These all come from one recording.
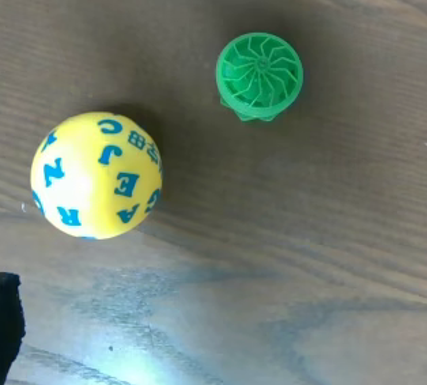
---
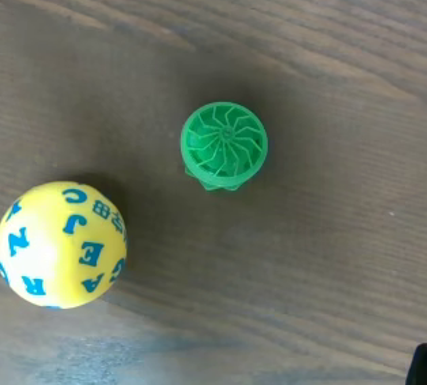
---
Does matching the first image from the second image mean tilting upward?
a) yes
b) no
b) no
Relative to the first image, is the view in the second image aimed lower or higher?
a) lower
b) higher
b) higher
